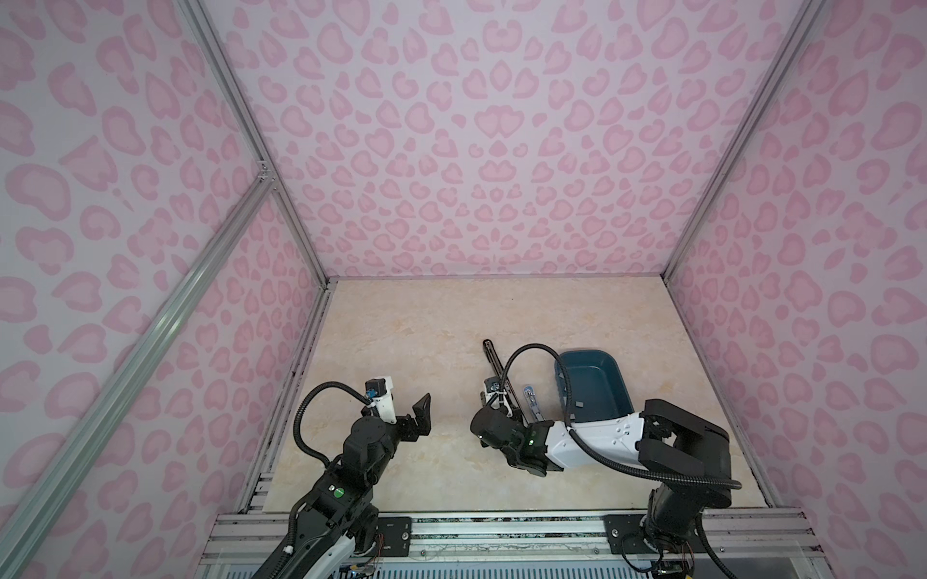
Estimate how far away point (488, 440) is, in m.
0.664
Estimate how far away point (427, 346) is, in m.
1.064
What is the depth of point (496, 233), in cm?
113.6
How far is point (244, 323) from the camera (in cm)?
88.3
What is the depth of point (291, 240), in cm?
109.3
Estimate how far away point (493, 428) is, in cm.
63.9
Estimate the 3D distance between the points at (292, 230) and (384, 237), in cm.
26.6
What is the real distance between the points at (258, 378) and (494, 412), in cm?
65.1
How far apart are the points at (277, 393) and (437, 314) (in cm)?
50.5
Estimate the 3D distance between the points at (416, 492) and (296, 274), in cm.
74.2
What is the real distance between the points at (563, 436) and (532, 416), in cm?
32.8
